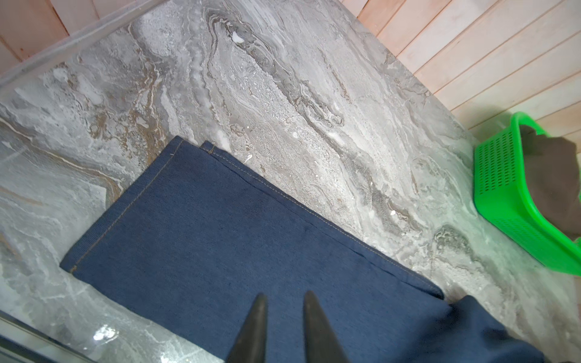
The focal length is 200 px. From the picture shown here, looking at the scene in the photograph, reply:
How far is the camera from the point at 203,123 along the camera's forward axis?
0.277m

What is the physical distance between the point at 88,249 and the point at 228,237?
0.435 feet

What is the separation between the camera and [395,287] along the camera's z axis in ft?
1.025

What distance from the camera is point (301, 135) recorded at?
1.091ft

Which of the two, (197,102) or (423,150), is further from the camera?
(423,150)

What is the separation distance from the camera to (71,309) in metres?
0.184

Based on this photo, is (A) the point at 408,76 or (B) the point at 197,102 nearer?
(B) the point at 197,102

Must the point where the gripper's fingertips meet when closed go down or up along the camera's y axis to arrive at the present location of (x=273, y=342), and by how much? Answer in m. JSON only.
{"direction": "down", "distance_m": 0.114}

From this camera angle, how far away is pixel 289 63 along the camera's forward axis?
36.6cm

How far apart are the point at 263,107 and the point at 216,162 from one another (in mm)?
114

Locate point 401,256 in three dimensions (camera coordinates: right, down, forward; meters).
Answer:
(0.196, 0.108, 0.342)

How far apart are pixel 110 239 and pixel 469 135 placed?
0.768 m

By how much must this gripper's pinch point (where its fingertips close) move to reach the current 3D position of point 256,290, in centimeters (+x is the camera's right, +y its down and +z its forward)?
(-3.2, 6.3, 14.7)

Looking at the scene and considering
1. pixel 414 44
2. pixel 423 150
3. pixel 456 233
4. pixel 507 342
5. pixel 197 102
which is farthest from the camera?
pixel 414 44

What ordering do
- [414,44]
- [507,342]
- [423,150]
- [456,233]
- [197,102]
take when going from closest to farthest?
[197,102] < [507,342] < [456,233] < [423,150] < [414,44]

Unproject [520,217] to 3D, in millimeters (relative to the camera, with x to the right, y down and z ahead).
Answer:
(458, 53, 395)

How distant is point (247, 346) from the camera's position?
0.211 ft

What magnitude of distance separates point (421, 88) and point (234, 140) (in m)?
0.505

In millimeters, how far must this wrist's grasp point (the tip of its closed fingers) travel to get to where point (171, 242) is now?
181

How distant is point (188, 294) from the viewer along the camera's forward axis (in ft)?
0.714

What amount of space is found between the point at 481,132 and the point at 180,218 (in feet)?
2.534

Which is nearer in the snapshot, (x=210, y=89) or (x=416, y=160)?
(x=210, y=89)

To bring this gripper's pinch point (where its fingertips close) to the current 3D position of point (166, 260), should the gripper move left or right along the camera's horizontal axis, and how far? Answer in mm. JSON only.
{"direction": "left", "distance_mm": 126}

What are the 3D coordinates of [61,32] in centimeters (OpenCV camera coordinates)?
(-30.1, -19.8, 27.6)

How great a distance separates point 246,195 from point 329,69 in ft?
0.977

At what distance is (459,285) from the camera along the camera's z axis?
1.241 feet

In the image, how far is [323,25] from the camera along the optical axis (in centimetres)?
43.4
